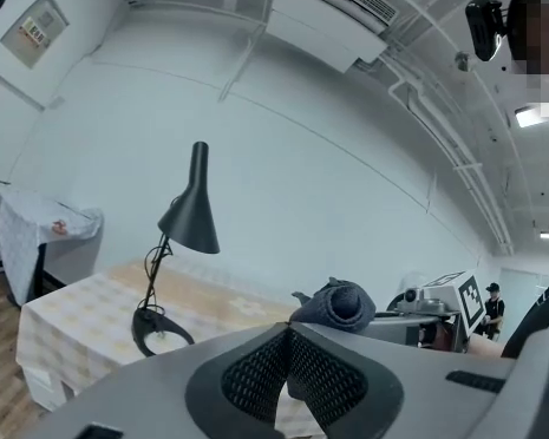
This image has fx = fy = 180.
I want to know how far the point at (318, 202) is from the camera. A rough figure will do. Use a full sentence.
Relative to the camera, the point at (318, 202) sits at a depth of 152 centimeters.
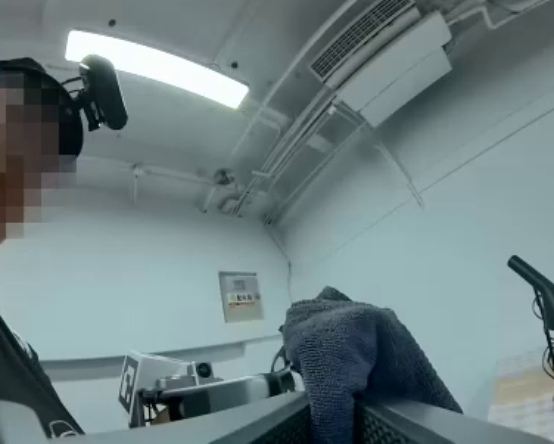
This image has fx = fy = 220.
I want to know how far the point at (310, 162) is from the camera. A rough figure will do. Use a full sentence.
Relative to the camera, the point at (310, 162) sits at a depth of 276 centimeters.
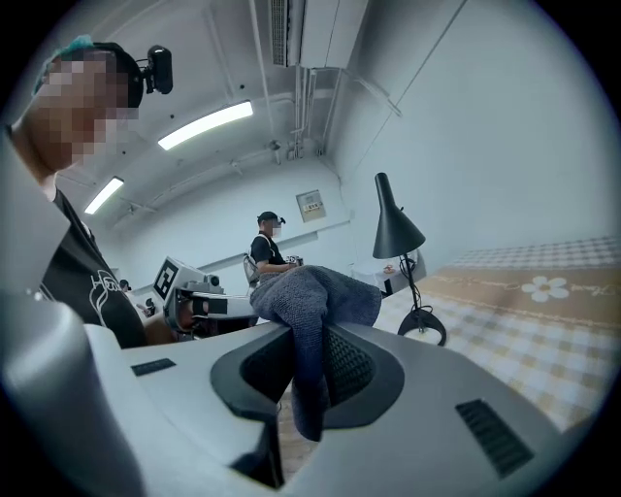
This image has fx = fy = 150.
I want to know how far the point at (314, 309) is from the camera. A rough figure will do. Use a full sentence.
Relative to the camera, the point at (314, 309) sits at a depth of 9 centimeters.
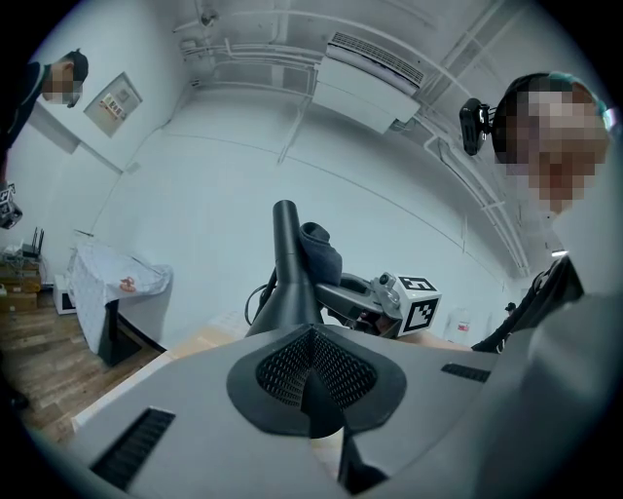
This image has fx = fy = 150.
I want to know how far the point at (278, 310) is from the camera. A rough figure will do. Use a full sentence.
Relative to the camera, the point at (278, 310) sits at a depth of 14 centimeters.
